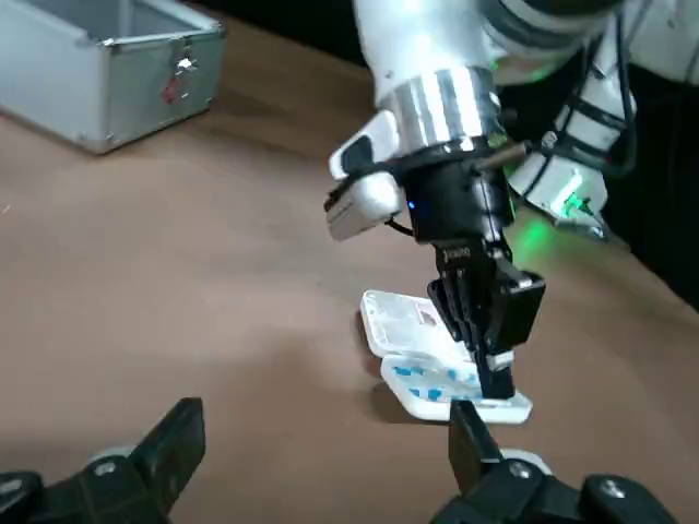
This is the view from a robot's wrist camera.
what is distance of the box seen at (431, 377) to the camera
roughly 35.7 cm
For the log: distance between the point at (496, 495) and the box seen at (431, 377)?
roughly 27.8 cm
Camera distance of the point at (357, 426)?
roughly 31.6 cm
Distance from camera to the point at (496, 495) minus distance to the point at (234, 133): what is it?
roughly -52.8 cm
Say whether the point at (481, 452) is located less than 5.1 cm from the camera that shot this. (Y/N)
N
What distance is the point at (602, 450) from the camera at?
roughly 39.1 cm
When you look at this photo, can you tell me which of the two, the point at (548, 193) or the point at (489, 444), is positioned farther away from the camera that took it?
the point at (548, 193)
